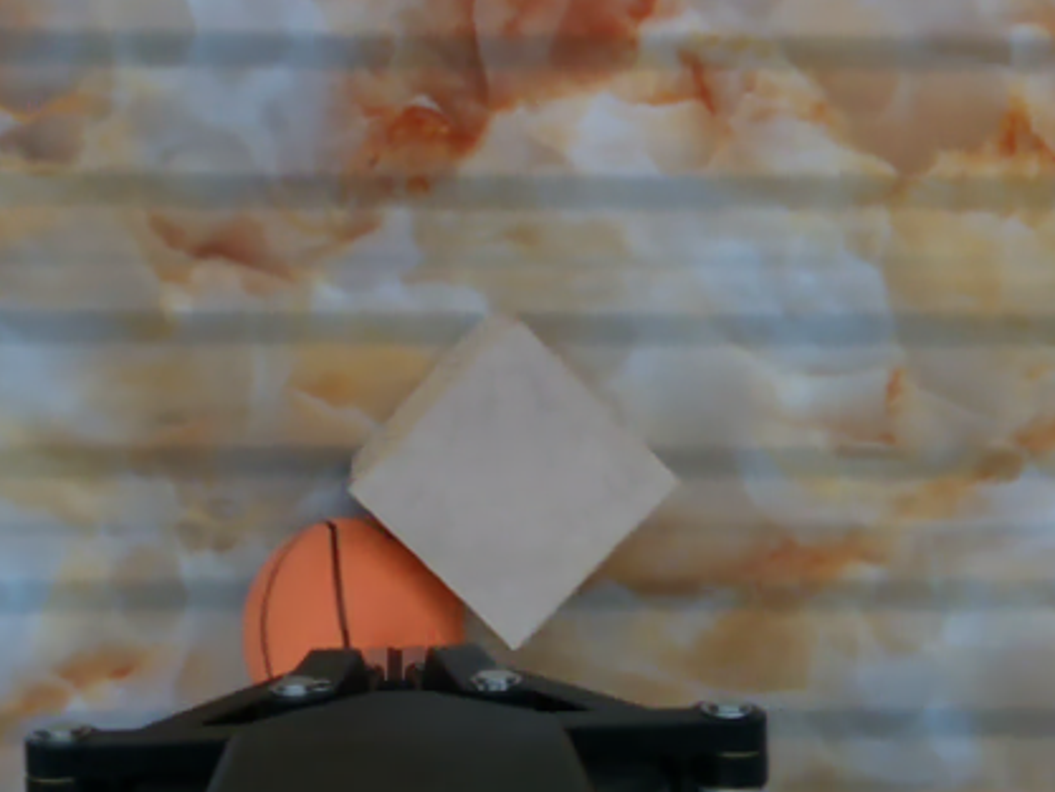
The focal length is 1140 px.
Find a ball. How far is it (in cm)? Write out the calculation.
Position in the image: (347, 593)
Endpoints: (246, 609), (433, 574)
Apparent span = √((433 − 246)² + (609 − 574)²) = 190 px
True span ≈ 5.0 cm
Distance = focal length × true span ÷ apparent span = 1140 × 5.0 ÷ 190 = 30.0 cm
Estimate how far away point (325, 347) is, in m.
0.34
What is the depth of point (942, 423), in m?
0.34
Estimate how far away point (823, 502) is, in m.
0.34
